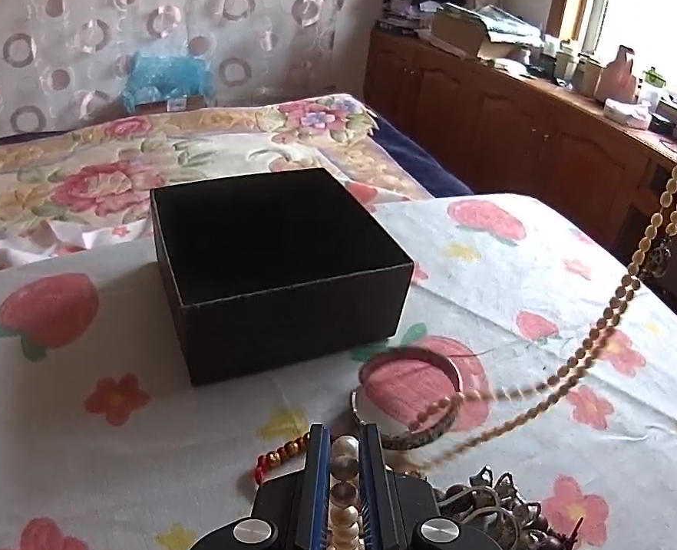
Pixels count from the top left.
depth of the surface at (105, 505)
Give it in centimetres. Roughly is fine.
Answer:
approximately 18 centimetres
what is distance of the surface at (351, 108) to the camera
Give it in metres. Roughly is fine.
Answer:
approximately 1.42 metres
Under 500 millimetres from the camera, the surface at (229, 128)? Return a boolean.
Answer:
false
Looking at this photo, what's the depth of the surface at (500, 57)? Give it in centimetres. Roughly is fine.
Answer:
approximately 162 centimetres
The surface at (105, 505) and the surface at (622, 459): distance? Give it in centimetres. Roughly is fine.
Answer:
approximately 28 centimetres
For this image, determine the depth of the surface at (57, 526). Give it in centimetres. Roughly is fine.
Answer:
approximately 16 centimetres
